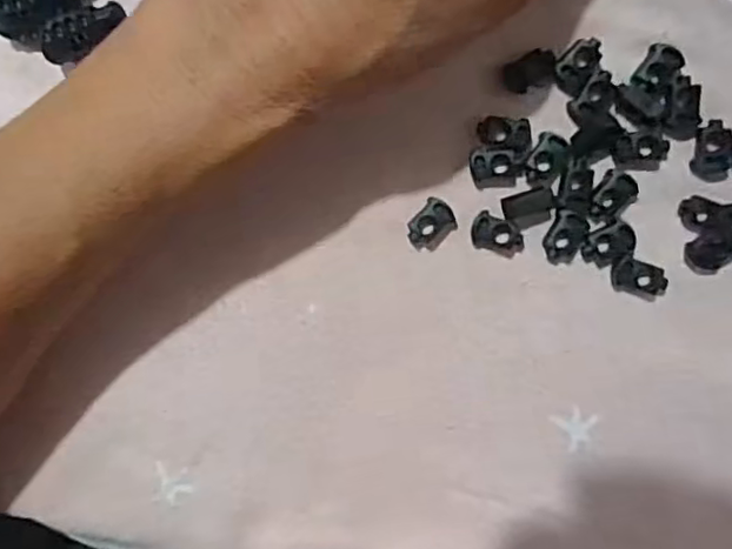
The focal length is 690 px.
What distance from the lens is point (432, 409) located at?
0.239m

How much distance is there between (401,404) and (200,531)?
85 millimetres

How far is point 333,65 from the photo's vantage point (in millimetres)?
162

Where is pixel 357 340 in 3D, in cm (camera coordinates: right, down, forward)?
(-0.4, 2.1, 23.4)

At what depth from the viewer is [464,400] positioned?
23.8 cm

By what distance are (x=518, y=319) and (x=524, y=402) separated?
1.08 inches

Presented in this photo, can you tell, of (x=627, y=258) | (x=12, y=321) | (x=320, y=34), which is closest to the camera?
(x=320, y=34)

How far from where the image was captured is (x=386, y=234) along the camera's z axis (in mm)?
228

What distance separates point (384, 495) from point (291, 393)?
47 millimetres

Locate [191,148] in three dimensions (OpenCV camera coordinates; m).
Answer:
(-0.044, -0.031, 0.166)

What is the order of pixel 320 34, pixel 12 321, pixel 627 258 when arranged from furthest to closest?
pixel 627 258 → pixel 12 321 → pixel 320 34

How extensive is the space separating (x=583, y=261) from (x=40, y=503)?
0.205 metres

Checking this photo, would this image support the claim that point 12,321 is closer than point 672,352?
Yes

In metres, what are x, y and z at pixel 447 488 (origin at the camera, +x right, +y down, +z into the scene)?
(0.026, 0.070, 0.243)

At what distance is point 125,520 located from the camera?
9.90 inches

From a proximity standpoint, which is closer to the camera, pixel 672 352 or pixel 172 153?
pixel 172 153

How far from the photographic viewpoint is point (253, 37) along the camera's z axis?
0.525 ft

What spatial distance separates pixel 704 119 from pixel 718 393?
0.280 feet

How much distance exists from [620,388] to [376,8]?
0.148m

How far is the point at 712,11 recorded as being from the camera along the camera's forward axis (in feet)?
0.699

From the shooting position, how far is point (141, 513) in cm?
25.0

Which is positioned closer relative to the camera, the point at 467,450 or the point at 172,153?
the point at 172,153

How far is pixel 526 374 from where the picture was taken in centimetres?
23.6
